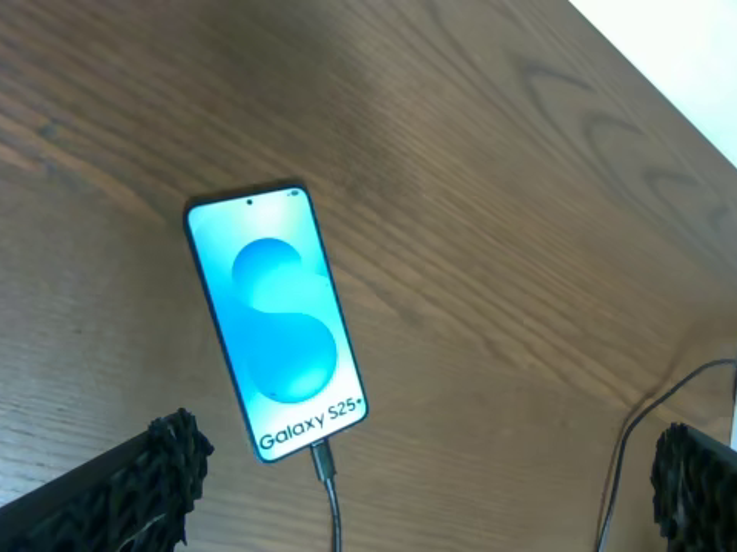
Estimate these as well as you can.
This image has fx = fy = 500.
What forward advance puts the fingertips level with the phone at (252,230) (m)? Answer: 0.206 m
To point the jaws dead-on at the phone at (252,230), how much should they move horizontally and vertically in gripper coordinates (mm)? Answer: 104 mm to the left and 33 mm down
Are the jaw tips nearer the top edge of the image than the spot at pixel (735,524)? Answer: yes
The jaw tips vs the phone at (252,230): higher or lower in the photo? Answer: lower
